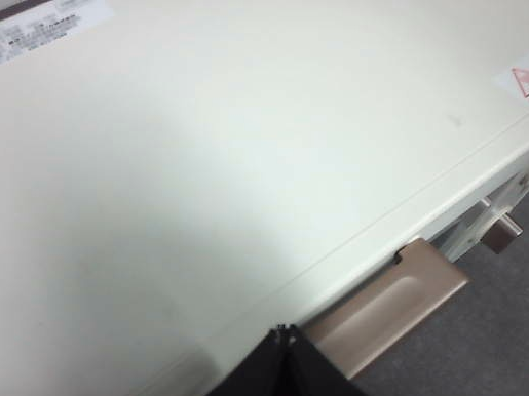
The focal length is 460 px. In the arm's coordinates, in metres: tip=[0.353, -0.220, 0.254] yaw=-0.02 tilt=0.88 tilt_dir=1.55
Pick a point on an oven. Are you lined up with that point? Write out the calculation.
Oven: at (186, 174)
Going straight down, the gripper lands at: (288, 386)
Error right in the picture ≈ -0.040 m
Error up in the picture ≈ 0.082 m
Picture right, in the arm's axes = (cos(yaw), sin(yaw)) = (cos(-0.02), sin(-0.02)) = (1.000, -0.020)
Picture up, in the arm's axes = (-sin(yaw), cos(yaw)) = (0.020, 1.000)
Move = error right × picture right + error up × picture up = -0.040 × (1.000, -0.020) + 0.082 × (0.020, 1.000) = (-0.038, 0.083) m
New position = tip + move = (0.353, -0.220) + (-0.038, 0.083) = (0.315, -0.137) m
Length of the move = √((-0.038)² + 0.083²) = 0.091 m
Lined up (within 0.02 m)? 0.091 ≥ 0.02, so no
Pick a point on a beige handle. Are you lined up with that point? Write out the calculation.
Beige handle: at (390, 309)
Going straight down, the gripper lands at: (288, 386)
Error right in the picture ≈ 0.037 m
Error up in the picture ≈ 0.029 m
Picture right, in the arm's axes = (cos(yaw), sin(yaw)) = (cos(-0.02), sin(-0.02)) = (1.000, -0.020)
Picture up, in the arm's axes = (-sin(yaw), cos(yaw)) = (0.020, 1.000)
Move = error right × picture right + error up × picture up = 0.037 × (1.000, -0.020) + 0.029 × (0.020, 1.000) = (0.038, 0.028) m
New position = tip + move = (0.353, -0.220) + (0.038, 0.028) = (0.391, -0.192) m
Length of the move = √(0.038² + 0.028²) = 0.047 m
Lined up (within 0.02 m)? 0.047 ≥ 0.02, so no
